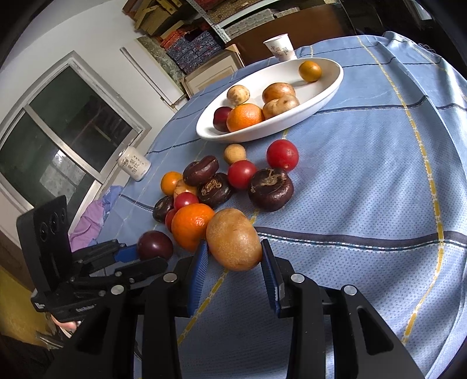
- Which side of the brown oval fruit at (232, 238) is the inner side, facing the tan-yellow round fruit at (310, 71), in the image, left or right?
1: left 2: right
- 2
- If we cropped this photo down to only its right half, would the tan-yellow round fruit at (310, 71) still be in it?
1: no 2: yes
- 2
- If the brown oval fruit at (232, 238) were put where the paper cup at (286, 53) is and the paper cup where the brown oval fruit at (232, 238) is, would the paper cup be moving toward the camera?
1: no 2: yes
- 2
